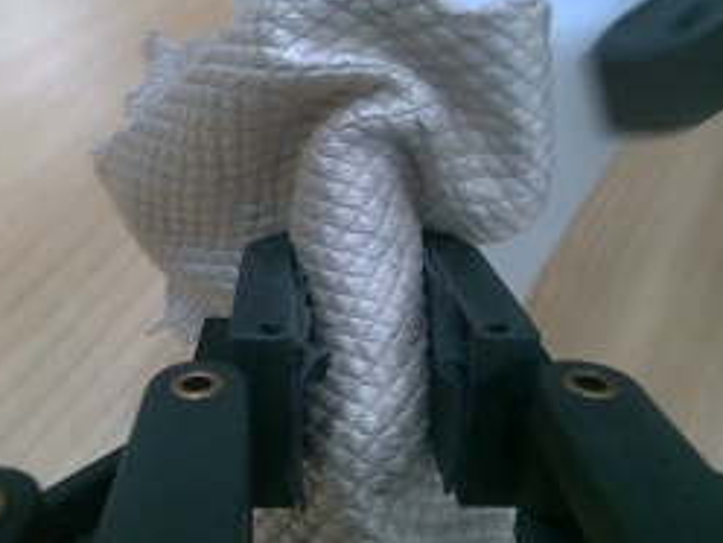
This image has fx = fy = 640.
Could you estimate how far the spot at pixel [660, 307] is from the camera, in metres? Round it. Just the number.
0.21
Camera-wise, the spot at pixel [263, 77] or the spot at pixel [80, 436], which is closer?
spot at pixel [263, 77]
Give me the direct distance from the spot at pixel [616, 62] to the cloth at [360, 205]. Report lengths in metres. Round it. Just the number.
0.04
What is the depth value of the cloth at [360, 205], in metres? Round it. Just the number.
0.08
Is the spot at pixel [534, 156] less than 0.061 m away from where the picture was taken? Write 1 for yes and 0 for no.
0
